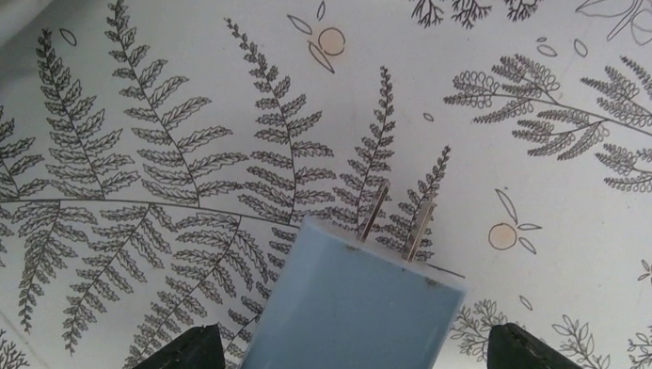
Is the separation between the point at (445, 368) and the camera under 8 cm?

no

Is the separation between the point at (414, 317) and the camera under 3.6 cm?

no

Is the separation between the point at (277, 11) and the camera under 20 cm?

yes

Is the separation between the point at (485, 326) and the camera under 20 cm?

yes

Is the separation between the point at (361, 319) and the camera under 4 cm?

no

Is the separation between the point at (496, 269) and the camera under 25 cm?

yes

